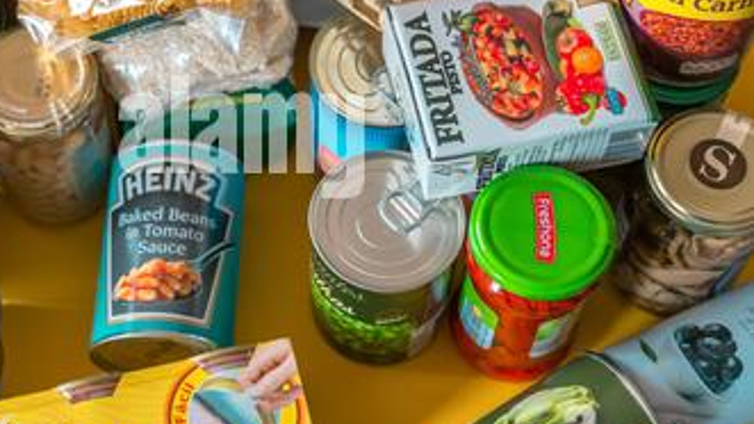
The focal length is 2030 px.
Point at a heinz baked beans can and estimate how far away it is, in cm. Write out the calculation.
Location: (169, 256)
Opposite edges: (146, 365), (190, 142)
Size in the image = sqrt((190 - 146)^2 + (365 - 142)^2) = 227 px
Real size: about 11.2 cm
Distance = focal length * real size / size in the image = 2030 * 11.2 / 227 = 100.2 cm
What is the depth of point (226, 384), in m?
0.963
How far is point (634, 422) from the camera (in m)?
0.943
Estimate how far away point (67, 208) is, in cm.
105.6
